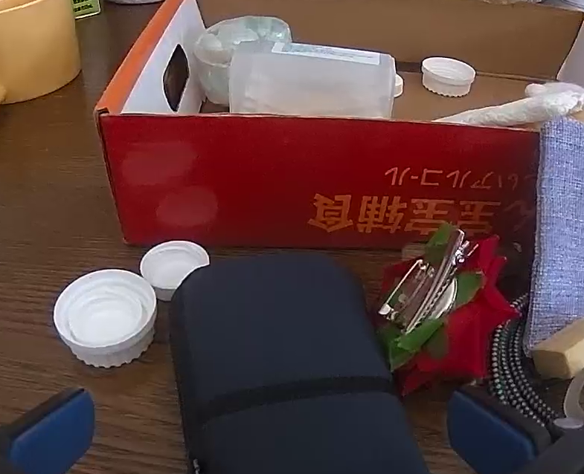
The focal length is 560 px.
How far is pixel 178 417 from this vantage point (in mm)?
190

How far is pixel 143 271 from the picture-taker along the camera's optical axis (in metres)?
0.232

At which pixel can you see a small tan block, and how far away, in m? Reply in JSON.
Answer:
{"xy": [576, 345], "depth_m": 0.179}

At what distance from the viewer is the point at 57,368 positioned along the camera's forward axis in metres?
0.203

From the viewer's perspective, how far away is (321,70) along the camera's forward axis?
0.275 meters

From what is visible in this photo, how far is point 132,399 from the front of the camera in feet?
0.637

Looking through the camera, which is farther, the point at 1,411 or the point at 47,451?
the point at 1,411

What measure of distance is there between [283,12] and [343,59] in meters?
0.156

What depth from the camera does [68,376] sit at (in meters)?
0.201

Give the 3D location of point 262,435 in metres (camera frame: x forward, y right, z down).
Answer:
(0.154, -0.008, 0.058)

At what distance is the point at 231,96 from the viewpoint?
0.910ft

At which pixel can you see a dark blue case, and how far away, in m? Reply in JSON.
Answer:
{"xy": [290, 375], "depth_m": 0.171}

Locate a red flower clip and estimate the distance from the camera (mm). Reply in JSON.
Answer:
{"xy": [445, 308], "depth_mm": 183}

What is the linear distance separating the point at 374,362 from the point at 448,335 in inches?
1.05

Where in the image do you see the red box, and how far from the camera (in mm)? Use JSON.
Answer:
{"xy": [318, 189], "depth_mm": 234}

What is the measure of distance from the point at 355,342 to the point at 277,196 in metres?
0.079

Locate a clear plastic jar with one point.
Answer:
[312, 85]

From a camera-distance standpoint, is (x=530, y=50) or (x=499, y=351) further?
(x=530, y=50)

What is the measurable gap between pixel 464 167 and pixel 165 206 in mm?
130

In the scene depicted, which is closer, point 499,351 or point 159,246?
point 499,351

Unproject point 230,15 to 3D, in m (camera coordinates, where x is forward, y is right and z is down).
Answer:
(0.403, -0.046, -0.171)

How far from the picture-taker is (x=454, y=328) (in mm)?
180
